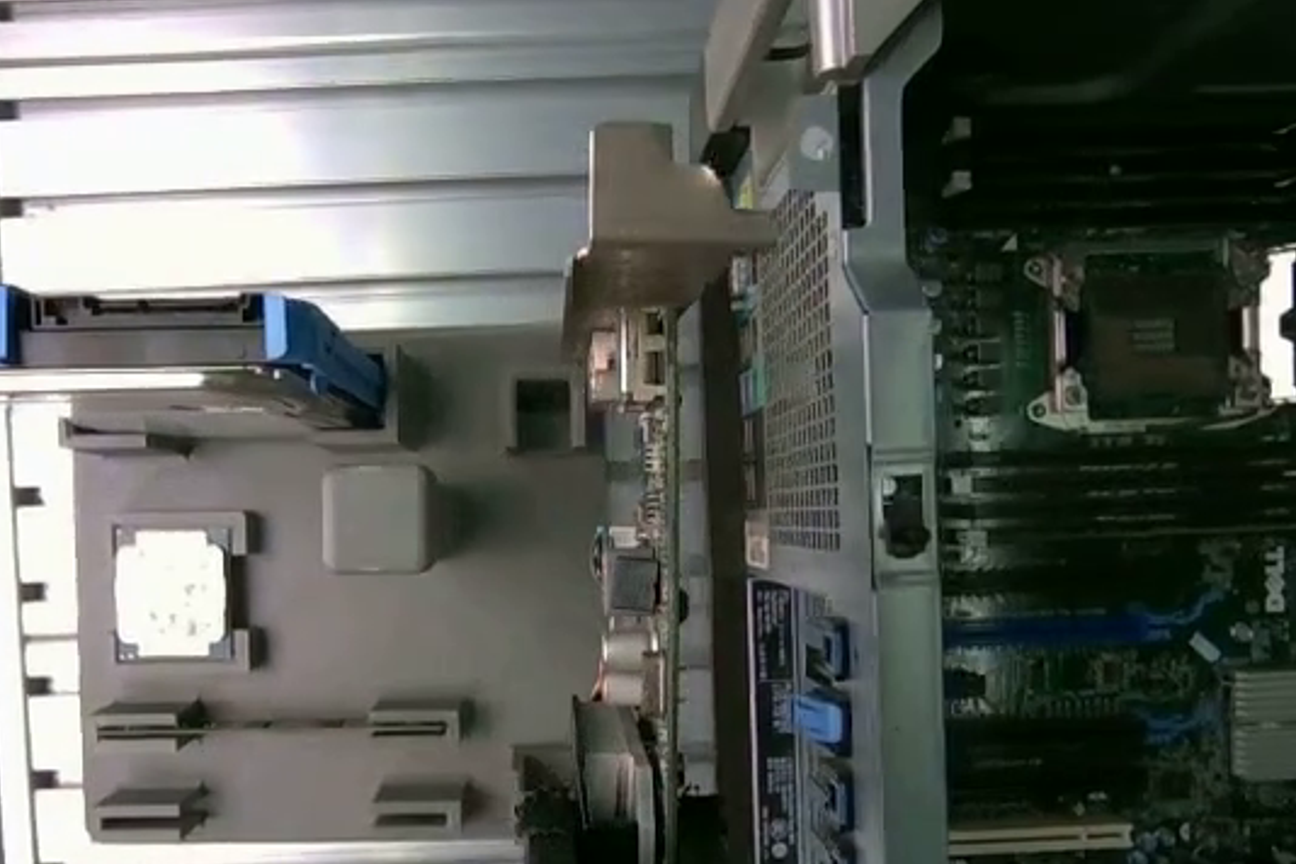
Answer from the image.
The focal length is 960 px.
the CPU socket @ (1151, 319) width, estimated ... 8.0 centimeters
